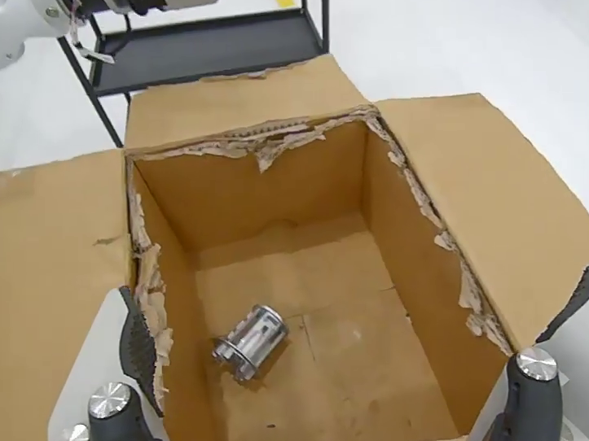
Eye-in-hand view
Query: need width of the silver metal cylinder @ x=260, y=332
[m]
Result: 0.040 m
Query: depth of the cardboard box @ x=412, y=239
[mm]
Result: 359 mm
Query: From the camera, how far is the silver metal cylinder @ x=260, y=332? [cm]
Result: 37.7 cm
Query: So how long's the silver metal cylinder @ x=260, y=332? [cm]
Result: 6.3 cm
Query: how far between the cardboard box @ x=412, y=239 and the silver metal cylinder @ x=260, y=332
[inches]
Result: 6.6 in
